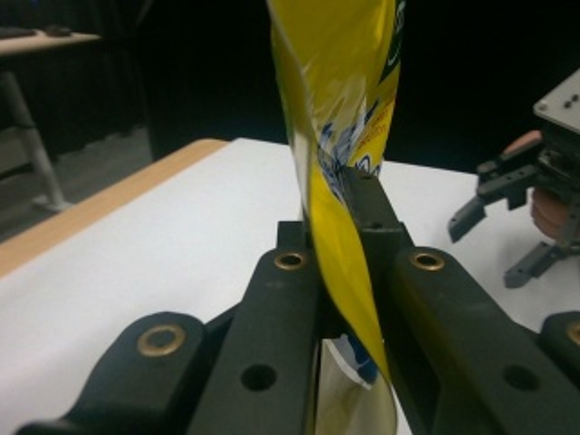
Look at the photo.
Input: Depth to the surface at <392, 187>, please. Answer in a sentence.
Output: The camera is separated from the surface at <392, 187> by 21.0 in.
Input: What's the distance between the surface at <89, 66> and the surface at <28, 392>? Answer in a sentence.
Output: The surface at <28, 392> lies at a distance from the surface at <89, 66> of about 96.4 in.
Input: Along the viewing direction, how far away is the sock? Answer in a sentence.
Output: I can't tell, because I don't see any sock.
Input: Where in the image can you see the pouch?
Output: <339, 109>
